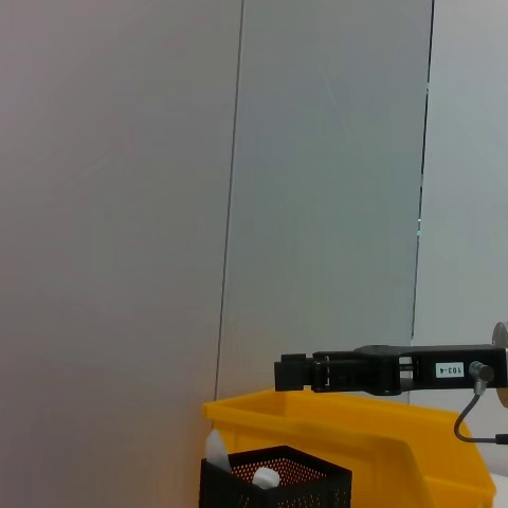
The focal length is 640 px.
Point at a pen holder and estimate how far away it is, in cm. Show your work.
Pixel: (311, 482)
Endpoints: (201, 477), (350, 477)
Apparent size = 350 − 201 = 149 px
Physical size ≈ 9.5 cm
Depth = focal length × physical size ÷ apparent size = 640 × 9.5 ÷ 149 = 40.8 cm
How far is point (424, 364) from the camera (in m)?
0.411
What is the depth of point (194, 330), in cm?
55.9
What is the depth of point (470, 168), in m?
0.893
